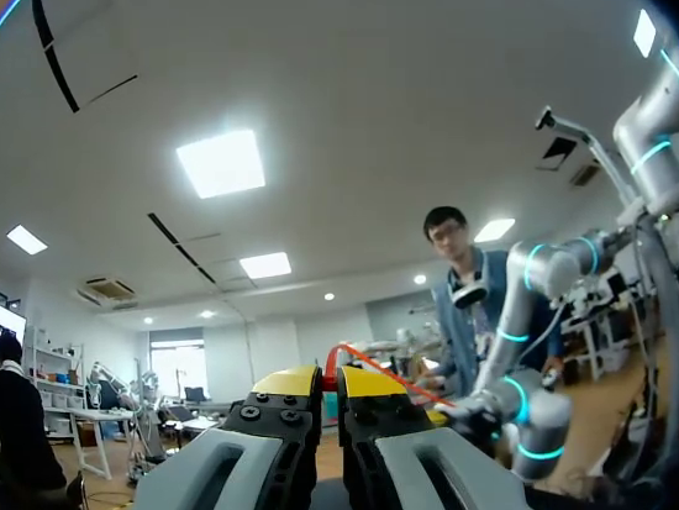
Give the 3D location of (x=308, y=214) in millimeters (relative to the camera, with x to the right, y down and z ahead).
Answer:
(-316, -411, 2608)

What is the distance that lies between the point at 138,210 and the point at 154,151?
0.74m

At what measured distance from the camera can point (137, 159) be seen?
1411 millimetres

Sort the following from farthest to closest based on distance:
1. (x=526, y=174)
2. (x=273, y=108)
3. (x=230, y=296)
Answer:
1. (x=230, y=296)
2. (x=526, y=174)
3. (x=273, y=108)

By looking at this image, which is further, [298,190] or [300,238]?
[300,238]

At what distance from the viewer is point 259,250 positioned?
2993mm

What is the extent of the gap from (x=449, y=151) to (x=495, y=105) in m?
0.65

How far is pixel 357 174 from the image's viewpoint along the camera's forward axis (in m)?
2.24

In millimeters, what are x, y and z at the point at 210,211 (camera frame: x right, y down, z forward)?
(-1187, -399, 2184)

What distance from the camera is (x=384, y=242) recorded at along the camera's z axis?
140.15 inches

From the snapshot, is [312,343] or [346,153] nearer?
[346,153]

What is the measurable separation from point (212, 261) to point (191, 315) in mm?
2048

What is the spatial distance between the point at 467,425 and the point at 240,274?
3.52 metres

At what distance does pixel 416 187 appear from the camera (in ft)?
8.43

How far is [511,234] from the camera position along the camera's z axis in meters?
4.35

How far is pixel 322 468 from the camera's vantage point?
2.31 m

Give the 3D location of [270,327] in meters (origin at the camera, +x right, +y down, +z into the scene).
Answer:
(-1.401, 1.500, 5.108)

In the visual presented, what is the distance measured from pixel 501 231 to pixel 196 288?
17.088ft

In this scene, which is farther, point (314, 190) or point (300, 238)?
point (300, 238)

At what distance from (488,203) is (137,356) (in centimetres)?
751.2

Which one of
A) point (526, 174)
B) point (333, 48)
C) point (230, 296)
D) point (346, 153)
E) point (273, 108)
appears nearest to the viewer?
point (333, 48)

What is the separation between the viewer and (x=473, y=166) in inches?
93.98

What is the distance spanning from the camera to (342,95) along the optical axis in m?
1.50
